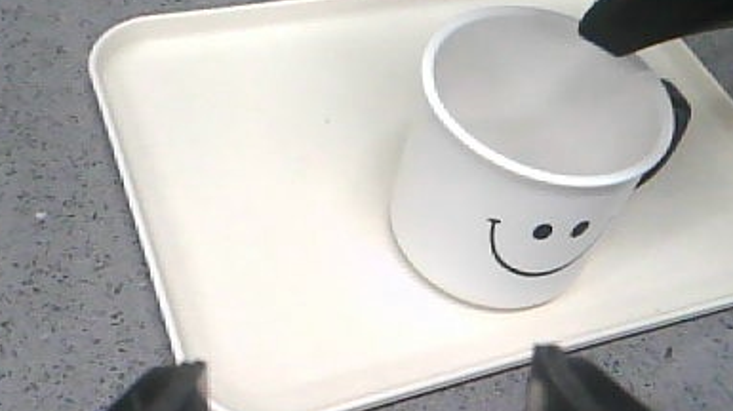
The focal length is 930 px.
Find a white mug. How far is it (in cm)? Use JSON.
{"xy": [539, 132], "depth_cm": 40.1}
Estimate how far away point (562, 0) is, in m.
0.52
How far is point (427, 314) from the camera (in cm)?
36.7
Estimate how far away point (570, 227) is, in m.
0.33
